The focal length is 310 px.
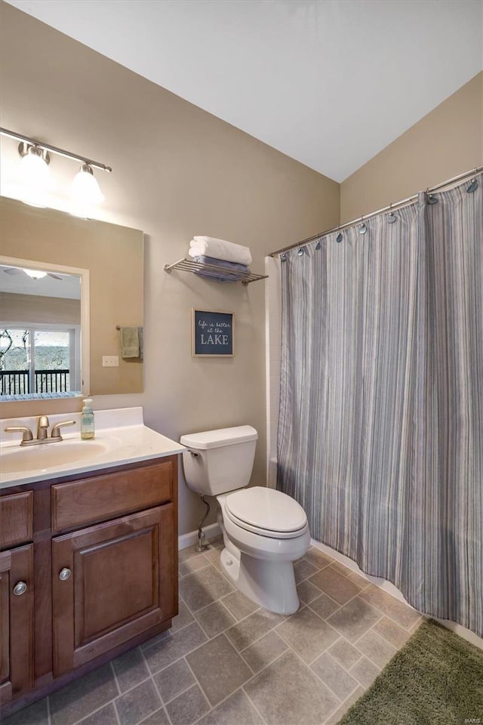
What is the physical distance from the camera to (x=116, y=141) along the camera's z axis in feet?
5.08

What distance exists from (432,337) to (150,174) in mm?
1643

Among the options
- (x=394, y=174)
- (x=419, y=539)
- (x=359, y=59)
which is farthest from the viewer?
(x=394, y=174)

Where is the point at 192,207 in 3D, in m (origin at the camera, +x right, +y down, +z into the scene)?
(-0.29, -0.92, 1.82)

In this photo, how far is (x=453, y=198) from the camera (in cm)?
130

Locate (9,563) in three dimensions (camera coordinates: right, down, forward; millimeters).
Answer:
(-705, 609, 931)

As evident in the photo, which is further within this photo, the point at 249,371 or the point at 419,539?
the point at 249,371

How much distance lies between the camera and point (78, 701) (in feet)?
3.43

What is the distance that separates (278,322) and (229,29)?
59.5 inches

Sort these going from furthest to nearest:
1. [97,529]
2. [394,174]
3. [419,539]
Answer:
1. [394,174]
2. [419,539]
3. [97,529]

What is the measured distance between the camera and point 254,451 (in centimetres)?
195

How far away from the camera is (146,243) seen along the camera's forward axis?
1662mm

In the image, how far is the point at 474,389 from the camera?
1235mm

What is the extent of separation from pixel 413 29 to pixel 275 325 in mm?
1616

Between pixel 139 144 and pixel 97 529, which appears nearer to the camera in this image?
pixel 97 529

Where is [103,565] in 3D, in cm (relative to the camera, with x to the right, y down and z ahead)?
(-49, 72, 109)

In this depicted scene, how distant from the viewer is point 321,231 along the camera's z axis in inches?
96.9

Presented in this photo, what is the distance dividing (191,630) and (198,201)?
2185mm

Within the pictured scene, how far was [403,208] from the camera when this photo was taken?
1.43 m

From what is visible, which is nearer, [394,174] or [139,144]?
[139,144]

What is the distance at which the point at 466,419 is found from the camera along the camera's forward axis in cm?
125

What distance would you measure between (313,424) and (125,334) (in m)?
1.20

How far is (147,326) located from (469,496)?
65.8 inches
